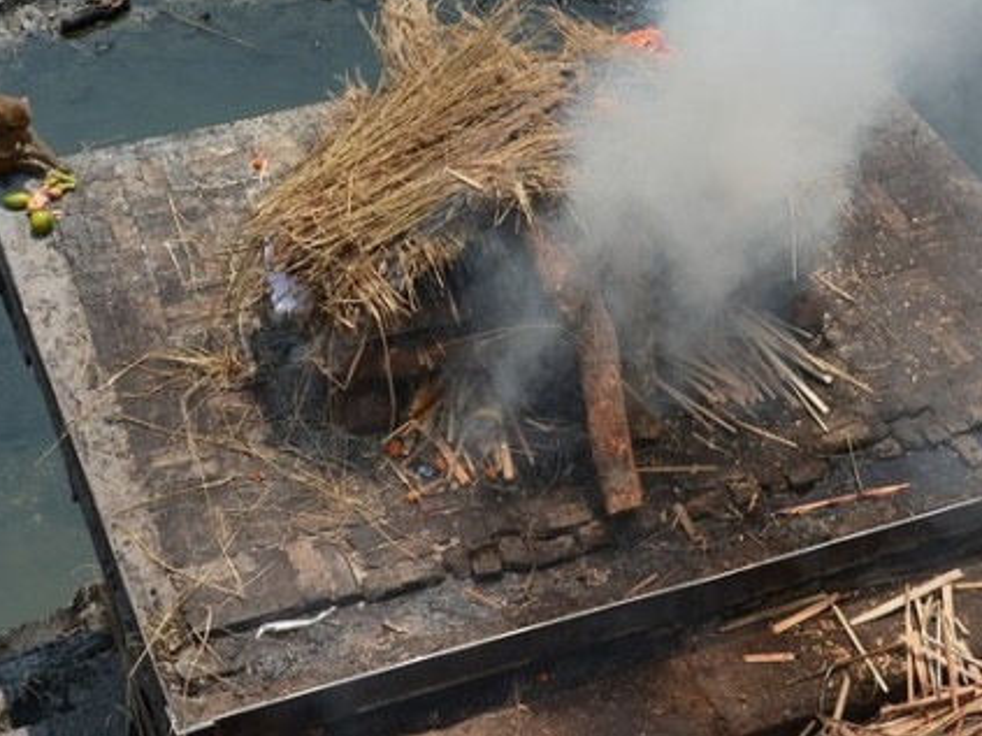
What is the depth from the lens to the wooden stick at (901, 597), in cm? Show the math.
Edge pixels: (852, 624), (962, 569)
Actual size across the view ≈ 42.9 cm
Size in pixels = √((962 - 852)² + (624 - 569)²) = 123 px
Focal length ≈ 1680 px
Distance from the camera = focal length × actual size / size in pixels = 1680 × 42.9 / 123 = 586.0 cm
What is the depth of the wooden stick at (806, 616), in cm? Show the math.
Edge pixels: (771, 633), (836, 596)
Actual size across the view ≈ 25.8 cm
Size in pixels = √((836 - 771)² + (633 - 596)²) = 75 px
Distance from the camera = focal length × actual size / size in pixels = 1680 × 25.8 / 75 = 577.9 cm
